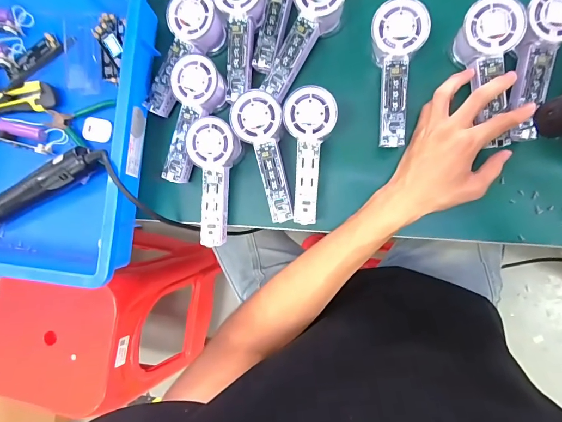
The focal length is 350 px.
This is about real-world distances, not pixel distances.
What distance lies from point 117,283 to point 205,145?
52.1 centimetres

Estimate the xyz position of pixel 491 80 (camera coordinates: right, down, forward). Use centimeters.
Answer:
(21.3, -13.2, 35.4)

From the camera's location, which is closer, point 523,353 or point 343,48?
point 343,48

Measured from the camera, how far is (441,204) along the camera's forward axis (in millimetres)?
362

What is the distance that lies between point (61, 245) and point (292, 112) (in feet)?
1.221

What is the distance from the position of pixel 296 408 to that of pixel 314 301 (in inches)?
4.91

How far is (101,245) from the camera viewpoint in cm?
39.6

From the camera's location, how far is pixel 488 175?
368 millimetres

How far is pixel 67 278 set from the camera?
1.321ft

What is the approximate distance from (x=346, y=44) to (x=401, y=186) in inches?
7.76

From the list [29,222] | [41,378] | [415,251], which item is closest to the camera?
[29,222]

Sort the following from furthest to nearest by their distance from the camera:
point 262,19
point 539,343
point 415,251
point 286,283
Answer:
1. point 539,343
2. point 415,251
3. point 262,19
4. point 286,283

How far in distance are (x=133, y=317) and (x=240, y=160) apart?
0.525m

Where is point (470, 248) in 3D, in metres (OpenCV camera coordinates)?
(0.301, 0.060, 0.555)

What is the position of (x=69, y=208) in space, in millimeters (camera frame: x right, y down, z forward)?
(-288, -4, 476)

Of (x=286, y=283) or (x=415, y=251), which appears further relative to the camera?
(x=415, y=251)

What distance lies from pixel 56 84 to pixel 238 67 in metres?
0.263

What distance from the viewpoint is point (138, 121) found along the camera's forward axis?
44.5 cm

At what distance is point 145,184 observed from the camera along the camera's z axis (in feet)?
1.547

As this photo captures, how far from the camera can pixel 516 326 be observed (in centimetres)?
107.9

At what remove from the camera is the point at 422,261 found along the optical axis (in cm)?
57.2

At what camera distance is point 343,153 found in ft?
1.416
